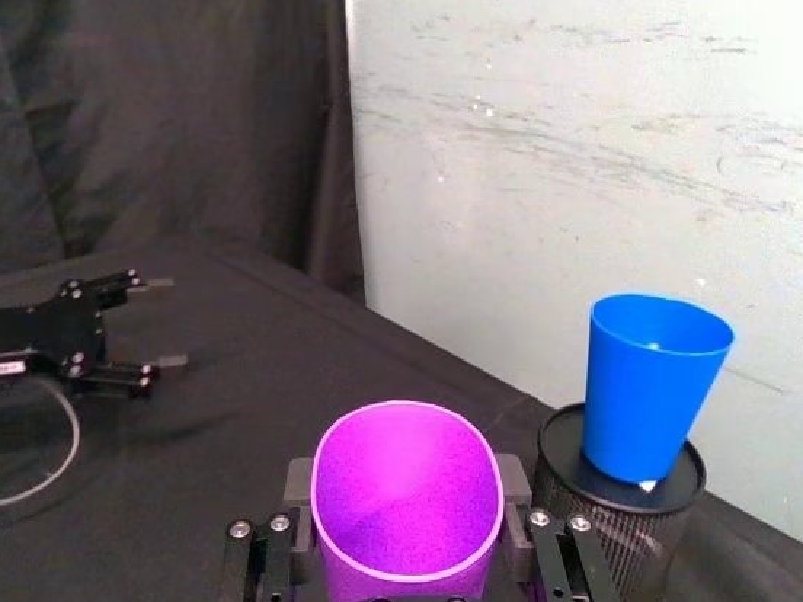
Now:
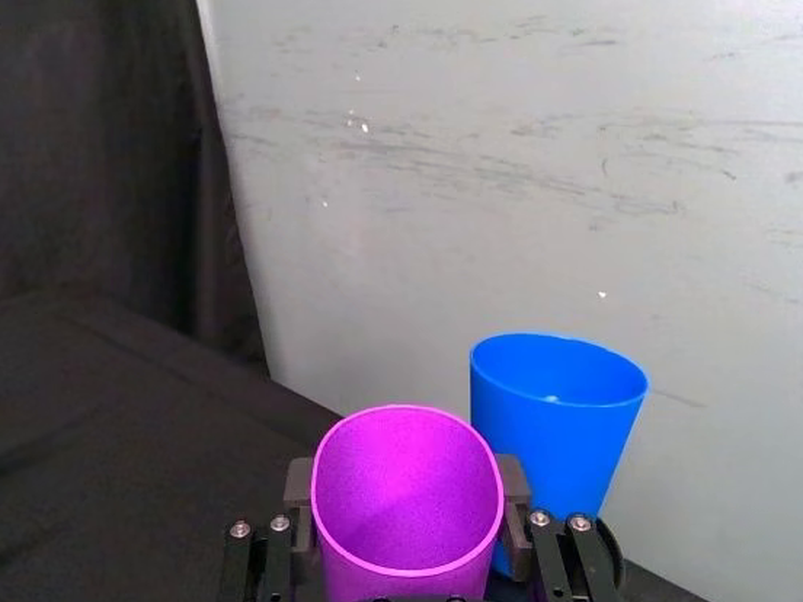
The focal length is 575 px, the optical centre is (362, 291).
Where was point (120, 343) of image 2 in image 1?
[264, 282]
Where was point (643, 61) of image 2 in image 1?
[771, 70]
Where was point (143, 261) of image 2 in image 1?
[272, 216]
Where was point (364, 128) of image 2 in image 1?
[488, 113]
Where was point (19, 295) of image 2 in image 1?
[172, 235]
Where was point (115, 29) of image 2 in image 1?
[275, 8]
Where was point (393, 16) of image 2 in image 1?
[531, 12]
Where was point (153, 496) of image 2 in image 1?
[310, 398]
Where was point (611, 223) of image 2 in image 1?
[719, 216]
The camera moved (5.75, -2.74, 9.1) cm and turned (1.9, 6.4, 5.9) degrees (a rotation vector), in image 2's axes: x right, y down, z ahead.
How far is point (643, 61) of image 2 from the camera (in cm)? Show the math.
Same point in image 1: (771, 70)
Lens distortion: small
Without the rotation = (771, 70) rotated by (-1.9, -6.4, -5.9) degrees = (656, 71)
Parallax in x = 656 − 643 = 13 px
Pixels from centre = 656 − 362 = 294 px
Depth = (focal length × move right − pixels from centre × move ahead) ÷ parallax = (575 × 5.75 − 294 × 9.1) ÷ 13 = (3306.25 − 2675.4) ÷ 13 = 630.85 ÷ 13 = 48.5 cm
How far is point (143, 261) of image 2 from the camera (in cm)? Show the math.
Same point in image 1: (272, 216)
Lens distortion: small
Without the rotation = (272, 216) rotated by (-1.9, -6.4, -5.9) degrees = (199, 247)
Parallax in x = 199 − 143 = 56 px
Pixels from centre = 199 − 362 = -163 px
Depth = (focal length × move right − pixels from centre × move ahead) ÷ parallax = (575 × 5.75 − (-163) × 9.1) ÷ 56 = (3306.25 − (-1483.3)) ÷ 56 = 4789.55 ÷ 56 = 85.5 cm
